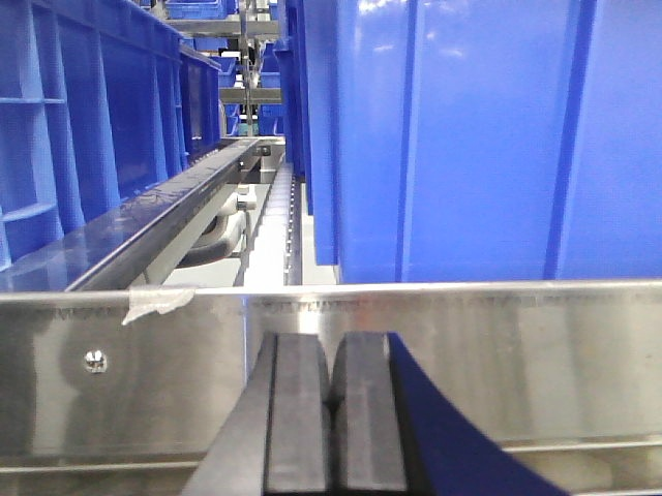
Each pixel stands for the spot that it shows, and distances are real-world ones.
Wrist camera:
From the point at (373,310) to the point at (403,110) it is three inches.
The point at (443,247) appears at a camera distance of nine inches.
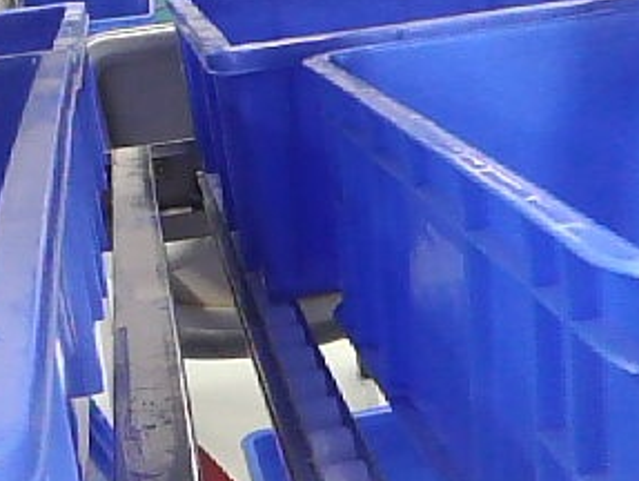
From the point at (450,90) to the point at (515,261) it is thirteen inches.
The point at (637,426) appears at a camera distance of twelve inches.
